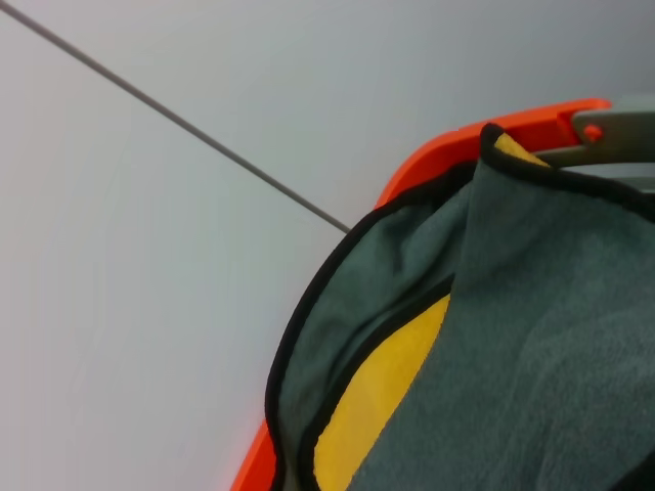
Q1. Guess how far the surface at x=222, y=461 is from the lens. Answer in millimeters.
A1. Somewhere near 359 mm.

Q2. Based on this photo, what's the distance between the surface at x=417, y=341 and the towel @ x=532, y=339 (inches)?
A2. About 2.6 in apart.

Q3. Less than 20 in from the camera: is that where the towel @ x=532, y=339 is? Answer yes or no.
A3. Yes.

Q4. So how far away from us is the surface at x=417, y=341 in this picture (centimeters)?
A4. The depth is 32.5 cm.

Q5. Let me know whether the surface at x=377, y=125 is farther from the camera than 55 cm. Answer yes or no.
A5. No.

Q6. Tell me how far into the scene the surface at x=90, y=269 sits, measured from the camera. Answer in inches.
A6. Approximately 13.1 in.

